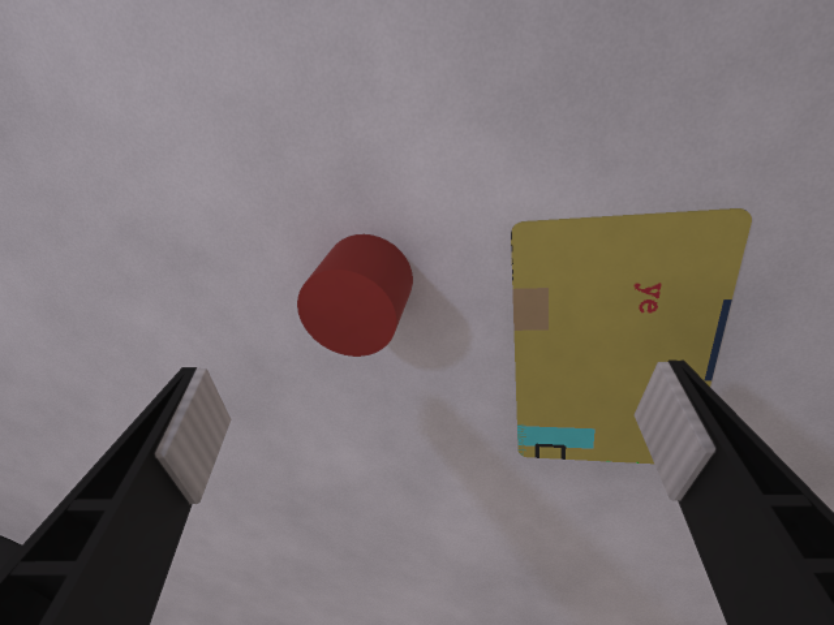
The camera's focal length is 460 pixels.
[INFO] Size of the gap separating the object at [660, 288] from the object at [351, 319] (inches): 1
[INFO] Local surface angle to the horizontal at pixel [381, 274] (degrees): 90
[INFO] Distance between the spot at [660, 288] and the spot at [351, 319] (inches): 3
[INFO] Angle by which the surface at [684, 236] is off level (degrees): 0
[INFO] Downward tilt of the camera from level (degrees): 56
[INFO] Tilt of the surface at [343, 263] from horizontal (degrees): 89
